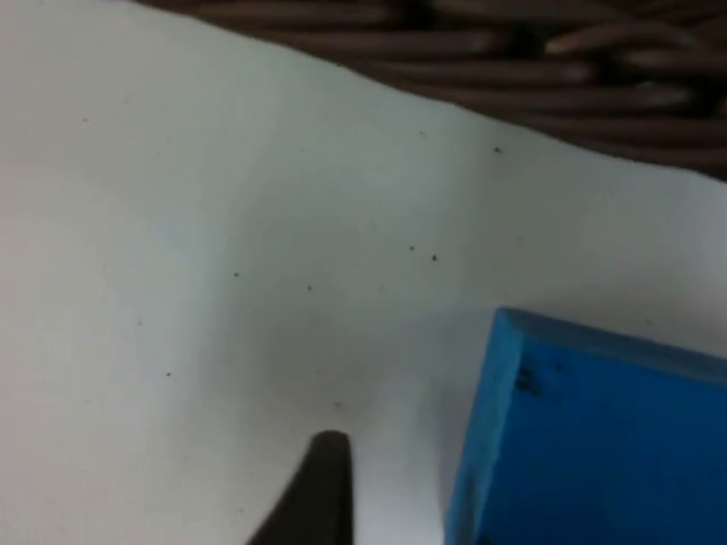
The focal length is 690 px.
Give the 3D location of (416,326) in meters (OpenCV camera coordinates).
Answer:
(0.011, 0.007, 0.143)

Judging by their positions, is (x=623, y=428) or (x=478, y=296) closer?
(x=623, y=428)

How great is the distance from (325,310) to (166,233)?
3.8cm

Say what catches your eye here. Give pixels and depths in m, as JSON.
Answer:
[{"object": "blue cube", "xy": [591, 436], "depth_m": 0.090}]

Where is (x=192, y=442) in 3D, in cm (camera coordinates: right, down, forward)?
(-3.7, 3.2, 15.0)

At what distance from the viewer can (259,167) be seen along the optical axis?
0.475ft

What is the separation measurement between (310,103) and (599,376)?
0.083 m

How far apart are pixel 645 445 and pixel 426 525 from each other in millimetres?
66

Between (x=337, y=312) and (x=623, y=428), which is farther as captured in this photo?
(x=337, y=312)

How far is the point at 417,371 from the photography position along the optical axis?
5.63 inches

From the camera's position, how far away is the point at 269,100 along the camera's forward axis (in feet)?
0.472

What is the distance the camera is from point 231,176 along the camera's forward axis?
146mm

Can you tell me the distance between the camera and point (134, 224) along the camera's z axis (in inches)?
5.85

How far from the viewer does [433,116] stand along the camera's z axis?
0.459ft

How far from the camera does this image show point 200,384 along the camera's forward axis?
149mm

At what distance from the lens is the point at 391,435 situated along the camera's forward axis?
14.4 centimetres

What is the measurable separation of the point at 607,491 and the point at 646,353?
0.091ft

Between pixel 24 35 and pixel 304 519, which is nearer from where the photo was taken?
pixel 304 519
